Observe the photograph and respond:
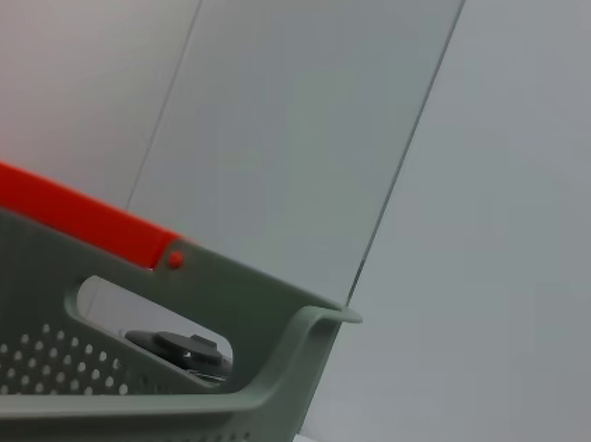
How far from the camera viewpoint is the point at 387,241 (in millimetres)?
908

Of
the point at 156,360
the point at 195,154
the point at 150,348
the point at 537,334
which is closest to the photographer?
the point at 156,360

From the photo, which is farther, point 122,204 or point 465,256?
point 465,256

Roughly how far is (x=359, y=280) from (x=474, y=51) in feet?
0.883

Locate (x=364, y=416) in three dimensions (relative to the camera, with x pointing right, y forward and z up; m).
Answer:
(0.073, 0.892, -0.207)

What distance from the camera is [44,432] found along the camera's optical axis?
0.719ft

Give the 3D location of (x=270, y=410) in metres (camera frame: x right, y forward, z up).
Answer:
(-0.009, 0.317, -0.071)

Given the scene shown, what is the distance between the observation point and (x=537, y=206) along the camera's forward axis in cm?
85.3

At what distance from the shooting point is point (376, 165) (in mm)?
880

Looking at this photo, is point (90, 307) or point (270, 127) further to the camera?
point (270, 127)

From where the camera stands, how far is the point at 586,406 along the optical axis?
0.812m

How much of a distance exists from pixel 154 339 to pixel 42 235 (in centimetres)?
11.0

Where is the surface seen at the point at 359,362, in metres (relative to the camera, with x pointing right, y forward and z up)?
(0.068, 0.902, -0.152)

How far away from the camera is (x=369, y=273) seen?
0.911 m

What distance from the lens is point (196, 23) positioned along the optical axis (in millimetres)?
593

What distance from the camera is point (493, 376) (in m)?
0.847

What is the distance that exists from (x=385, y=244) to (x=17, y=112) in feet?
1.612

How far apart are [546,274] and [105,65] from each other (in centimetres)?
49.8

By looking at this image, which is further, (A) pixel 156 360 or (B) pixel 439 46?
(B) pixel 439 46

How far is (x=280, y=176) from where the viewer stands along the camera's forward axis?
0.741 metres

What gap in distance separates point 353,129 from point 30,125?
376 millimetres

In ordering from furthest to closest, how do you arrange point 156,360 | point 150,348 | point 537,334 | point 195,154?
point 537,334, point 195,154, point 150,348, point 156,360

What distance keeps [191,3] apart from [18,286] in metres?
0.228
